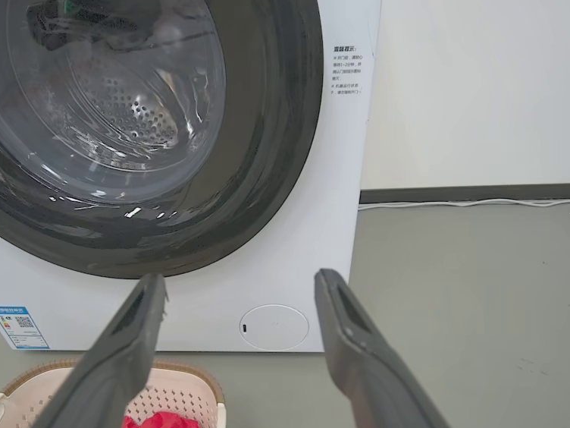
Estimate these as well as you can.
Relative to the surface at (248, 127), the surface at (563, 269) is further back by 42.3 cm.
The camera depth at the surface at (63, 299) is 53.9 cm.
The surface at (106, 187) and the surface at (114, 372) differ in depth, and the closer of them is the surface at (114, 372).
Relative to the camera, the surface at (45, 130) sits at a depth of 42.7 cm.
The camera is separated from the surface at (301, 411) by 55.0 cm.
